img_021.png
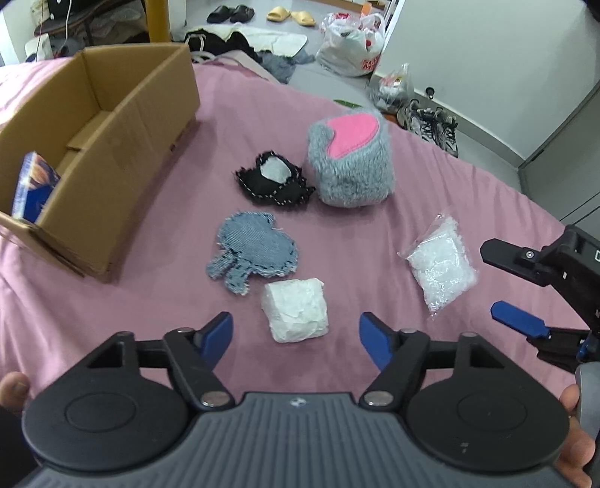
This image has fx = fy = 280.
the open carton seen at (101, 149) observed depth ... 13.4 cm
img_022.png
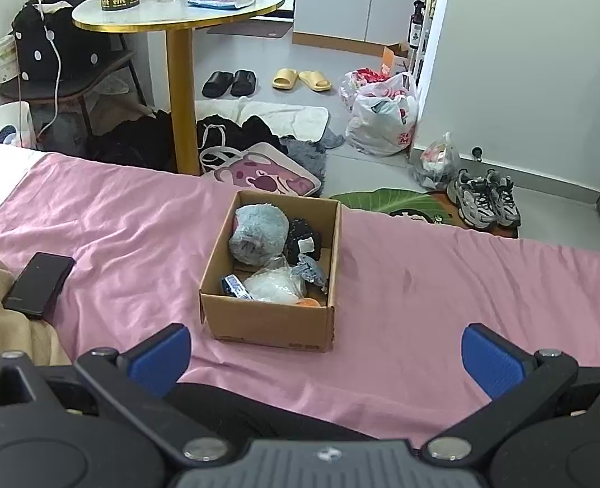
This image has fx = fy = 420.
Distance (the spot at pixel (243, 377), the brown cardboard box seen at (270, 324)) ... 7.4 cm
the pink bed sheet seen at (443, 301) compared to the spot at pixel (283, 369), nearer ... The spot at pixel (283, 369)
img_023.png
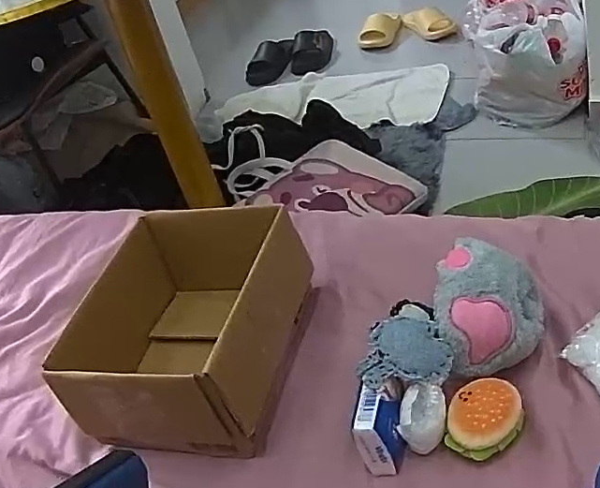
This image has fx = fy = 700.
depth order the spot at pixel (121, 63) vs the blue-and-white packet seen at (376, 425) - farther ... The spot at pixel (121, 63)
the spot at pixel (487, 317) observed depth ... 47.0 cm
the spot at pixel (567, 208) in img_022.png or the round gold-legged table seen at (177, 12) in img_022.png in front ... The round gold-legged table seen at (177, 12) in img_022.png
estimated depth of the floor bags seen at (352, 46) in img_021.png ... 90.7 cm
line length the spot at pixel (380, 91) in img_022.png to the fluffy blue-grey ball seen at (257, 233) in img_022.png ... 124.2 cm
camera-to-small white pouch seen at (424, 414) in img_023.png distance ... 45.1 cm
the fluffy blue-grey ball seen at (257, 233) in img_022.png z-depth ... 53.1 cm
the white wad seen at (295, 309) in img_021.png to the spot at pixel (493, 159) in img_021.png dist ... 139.2 cm
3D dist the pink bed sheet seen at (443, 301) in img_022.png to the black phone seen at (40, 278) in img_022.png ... 60.7 cm
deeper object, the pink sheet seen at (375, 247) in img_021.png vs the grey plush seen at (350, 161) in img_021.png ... The pink sheet
